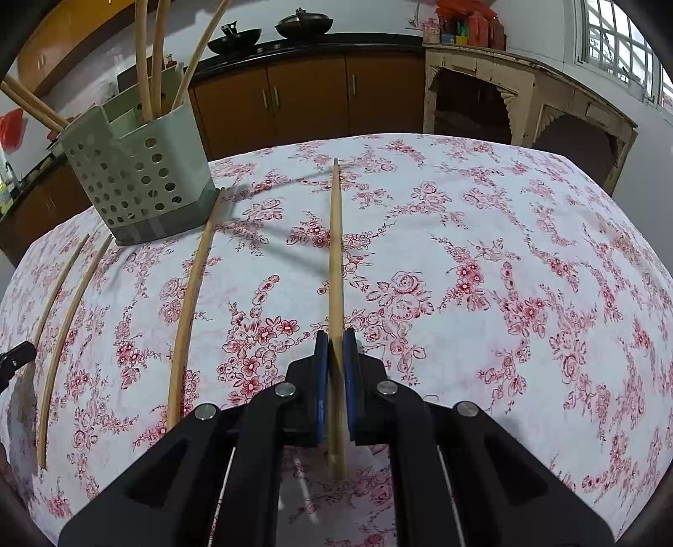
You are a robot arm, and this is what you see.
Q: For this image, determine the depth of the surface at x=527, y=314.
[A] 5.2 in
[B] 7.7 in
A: A
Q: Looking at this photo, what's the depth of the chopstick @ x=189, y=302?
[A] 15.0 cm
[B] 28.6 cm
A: A
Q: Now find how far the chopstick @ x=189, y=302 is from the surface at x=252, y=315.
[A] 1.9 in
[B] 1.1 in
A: A
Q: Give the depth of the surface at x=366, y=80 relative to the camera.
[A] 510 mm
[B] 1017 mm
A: B
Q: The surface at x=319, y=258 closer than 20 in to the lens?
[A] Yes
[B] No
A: A
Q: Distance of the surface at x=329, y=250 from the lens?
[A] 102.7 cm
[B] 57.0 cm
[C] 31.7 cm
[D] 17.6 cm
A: D
